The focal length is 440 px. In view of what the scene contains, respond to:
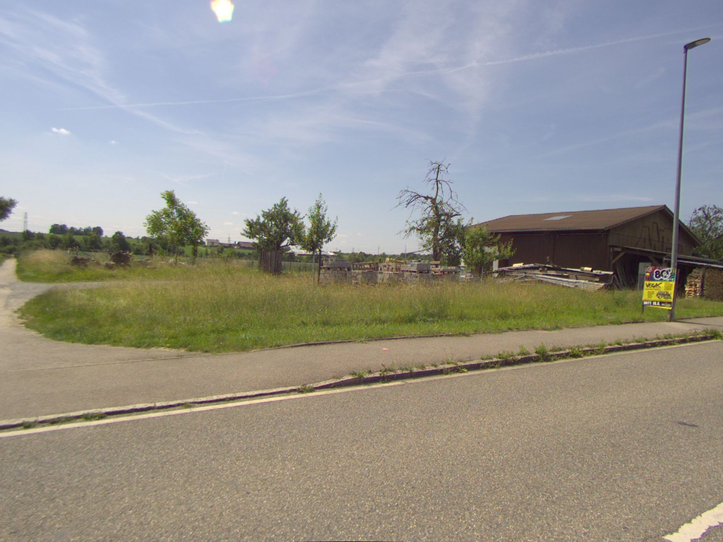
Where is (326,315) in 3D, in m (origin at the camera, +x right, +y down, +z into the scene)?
(-0.74, 0.88, 9.20)

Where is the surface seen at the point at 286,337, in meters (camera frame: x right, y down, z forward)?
(-1.26, 1.07, 7.46)

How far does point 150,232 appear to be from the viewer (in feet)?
107

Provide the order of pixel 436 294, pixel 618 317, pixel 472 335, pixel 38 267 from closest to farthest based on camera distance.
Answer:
pixel 472 335, pixel 436 294, pixel 618 317, pixel 38 267

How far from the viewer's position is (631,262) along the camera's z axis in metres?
34.5

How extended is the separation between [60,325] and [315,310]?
5.03m

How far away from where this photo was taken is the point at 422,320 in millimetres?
10039

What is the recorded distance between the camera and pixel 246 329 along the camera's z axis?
804cm

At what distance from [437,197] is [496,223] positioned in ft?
56.2

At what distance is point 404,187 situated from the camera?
26870 mm

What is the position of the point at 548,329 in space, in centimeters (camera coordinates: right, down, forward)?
(421, 127, 1009)

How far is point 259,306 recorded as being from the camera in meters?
9.02

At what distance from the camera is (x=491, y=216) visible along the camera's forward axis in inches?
1816

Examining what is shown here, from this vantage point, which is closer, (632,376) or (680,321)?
(632,376)

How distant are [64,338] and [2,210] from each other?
6388 centimetres

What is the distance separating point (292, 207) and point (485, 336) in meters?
22.3

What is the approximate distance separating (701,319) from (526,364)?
397 inches

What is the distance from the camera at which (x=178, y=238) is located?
31.2 meters

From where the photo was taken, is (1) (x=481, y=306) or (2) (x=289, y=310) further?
(1) (x=481, y=306)

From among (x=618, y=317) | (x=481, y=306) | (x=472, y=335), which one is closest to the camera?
(x=472, y=335)

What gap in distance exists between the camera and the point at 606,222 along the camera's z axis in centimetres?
3132

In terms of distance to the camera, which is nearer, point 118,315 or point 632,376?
point 632,376

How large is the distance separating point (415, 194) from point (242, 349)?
21.1 meters
